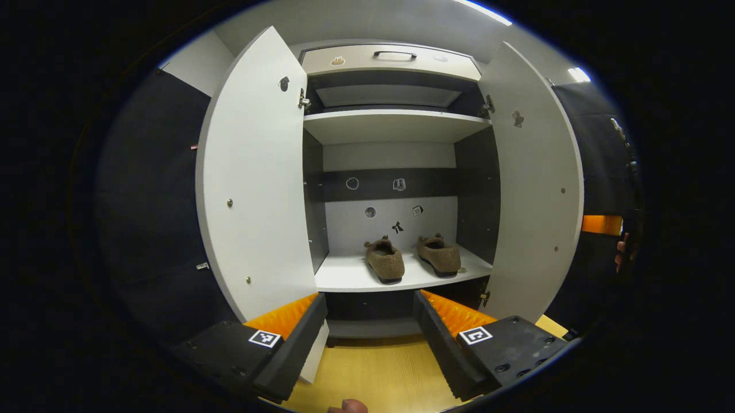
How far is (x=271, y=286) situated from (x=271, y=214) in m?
0.116

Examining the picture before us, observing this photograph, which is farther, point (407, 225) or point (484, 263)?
point (407, 225)

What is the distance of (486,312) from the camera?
1.160 feet

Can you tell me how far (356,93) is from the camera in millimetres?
488

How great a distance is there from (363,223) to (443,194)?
1.058 feet

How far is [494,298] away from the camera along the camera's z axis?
1.126 feet

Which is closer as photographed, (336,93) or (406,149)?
(336,93)

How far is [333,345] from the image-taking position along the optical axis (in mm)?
462

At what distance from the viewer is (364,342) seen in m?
0.482

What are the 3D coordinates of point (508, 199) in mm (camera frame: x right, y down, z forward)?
(332, -27, 338)

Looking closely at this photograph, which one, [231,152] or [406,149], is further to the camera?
[406,149]

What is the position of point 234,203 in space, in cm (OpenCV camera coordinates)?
(-13.9, -0.7, 15.6)

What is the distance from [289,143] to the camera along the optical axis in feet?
0.965

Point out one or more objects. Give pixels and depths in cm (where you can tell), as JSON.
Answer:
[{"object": "pale wooden floor", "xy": [373, 381]}, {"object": "open grey shoe cabinet", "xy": [396, 123], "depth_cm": 43.2}]

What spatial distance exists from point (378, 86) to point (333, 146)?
0.293m

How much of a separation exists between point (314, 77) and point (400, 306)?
863 millimetres

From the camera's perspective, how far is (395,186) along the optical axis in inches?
25.39

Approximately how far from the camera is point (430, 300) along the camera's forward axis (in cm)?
12.1
